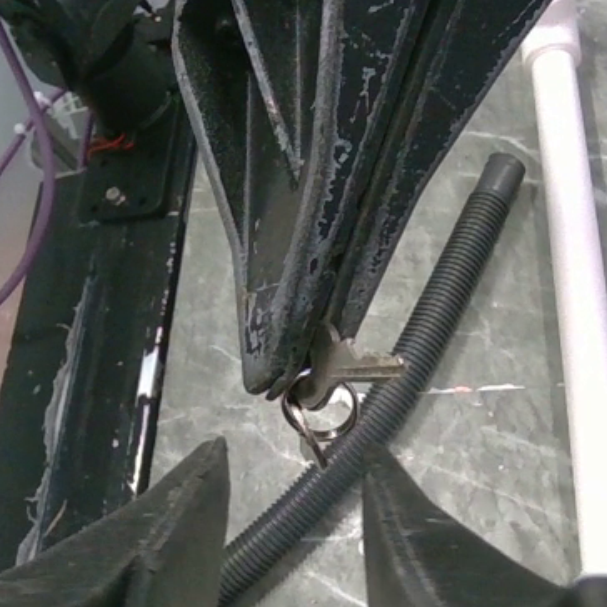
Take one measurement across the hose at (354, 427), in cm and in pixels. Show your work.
Actual span ≈ 28.8 cm
Opposite edges: (235, 604), (523, 177)
Apparent span = √((523 - 235)² + (604 - 177)²) = 515 px
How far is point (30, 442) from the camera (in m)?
0.466
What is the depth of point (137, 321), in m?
0.480
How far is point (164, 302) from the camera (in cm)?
47.9
